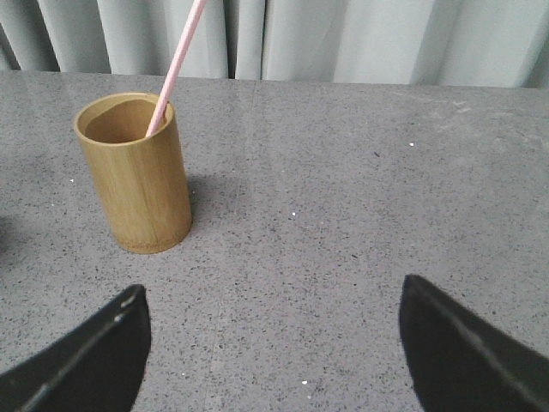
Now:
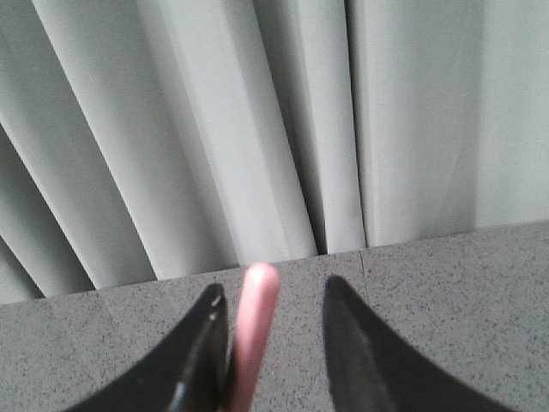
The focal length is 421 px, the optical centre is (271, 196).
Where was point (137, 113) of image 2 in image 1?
out of view
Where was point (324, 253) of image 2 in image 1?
[232, 78]
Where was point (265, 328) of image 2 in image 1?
[197, 16]
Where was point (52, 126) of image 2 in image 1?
out of view
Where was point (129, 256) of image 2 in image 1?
[91, 51]
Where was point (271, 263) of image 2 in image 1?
[196, 77]
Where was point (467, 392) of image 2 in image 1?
on the gripper
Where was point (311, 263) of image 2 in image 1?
[223, 81]
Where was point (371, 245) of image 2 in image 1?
[263, 79]
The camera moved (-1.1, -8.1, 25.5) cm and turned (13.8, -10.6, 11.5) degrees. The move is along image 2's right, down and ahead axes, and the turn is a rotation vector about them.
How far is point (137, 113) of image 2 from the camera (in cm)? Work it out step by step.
In image 1: out of view, so can't triangulate
Estimated depth ~ 40.5 cm
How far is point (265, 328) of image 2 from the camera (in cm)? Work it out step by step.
In image 1: (197, 16)
Lens distortion: small
With the camera's turn undone = (197, 16) rotated by (-13.8, 10.6, -11.5) degrees = (256, 138)
Shift in y = 138 - 328 = -190 px
Pixels from centre = 138 - 196 = -58 px
Depth = (focal length * move down - pixels from centre * move ahead) / shift = (421 * (-8.1) - (-58) * 25.5) / (-190) = (-3410.1 - (-1479)) / (-190) = -1931.1 / (-190) = 10.2 cm
